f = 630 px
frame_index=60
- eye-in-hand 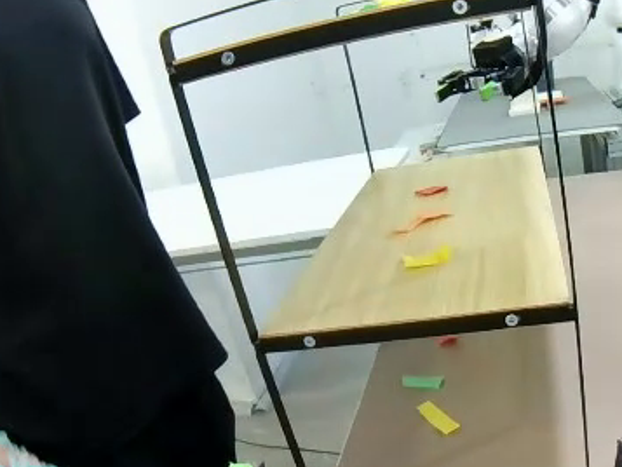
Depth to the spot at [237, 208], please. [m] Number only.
1.41
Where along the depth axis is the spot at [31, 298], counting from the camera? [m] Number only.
0.57
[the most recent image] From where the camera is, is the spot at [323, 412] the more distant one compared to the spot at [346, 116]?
no
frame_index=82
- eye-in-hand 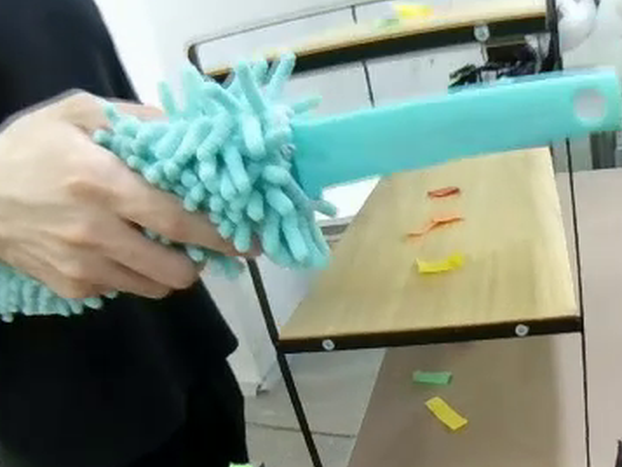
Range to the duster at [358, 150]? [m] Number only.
0.24
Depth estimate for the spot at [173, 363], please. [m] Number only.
0.69
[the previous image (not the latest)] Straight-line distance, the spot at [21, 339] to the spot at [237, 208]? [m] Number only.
0.87
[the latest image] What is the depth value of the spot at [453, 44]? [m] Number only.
0.31
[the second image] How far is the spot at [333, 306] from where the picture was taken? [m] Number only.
0.44
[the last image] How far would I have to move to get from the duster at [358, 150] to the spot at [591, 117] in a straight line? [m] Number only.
0.09
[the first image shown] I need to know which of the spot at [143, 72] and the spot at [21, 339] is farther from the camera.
spot at [143, 72]
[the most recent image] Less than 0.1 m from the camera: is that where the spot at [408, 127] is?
no
